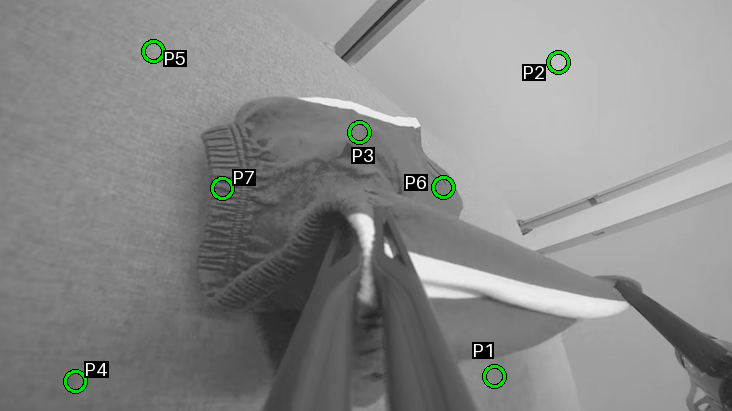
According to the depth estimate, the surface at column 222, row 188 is 16.5 cm from the camera.
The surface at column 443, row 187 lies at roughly 37.0 cm from the camera.
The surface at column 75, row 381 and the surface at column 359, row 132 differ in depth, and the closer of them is the surface at column 75, row 381.
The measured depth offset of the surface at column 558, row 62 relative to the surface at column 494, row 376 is 36.8 cm.
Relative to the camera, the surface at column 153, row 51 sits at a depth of 17.8 cm.
